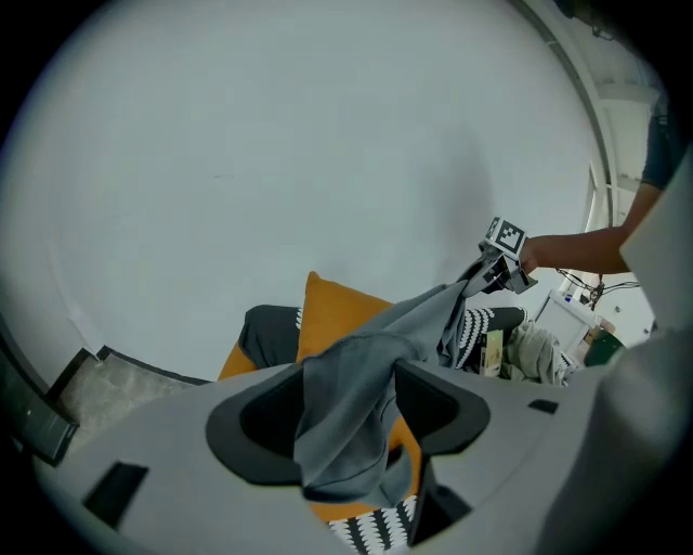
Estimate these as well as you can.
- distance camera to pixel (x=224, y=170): 32 cm
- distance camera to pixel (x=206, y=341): 48 cm
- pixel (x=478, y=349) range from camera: 62 cm
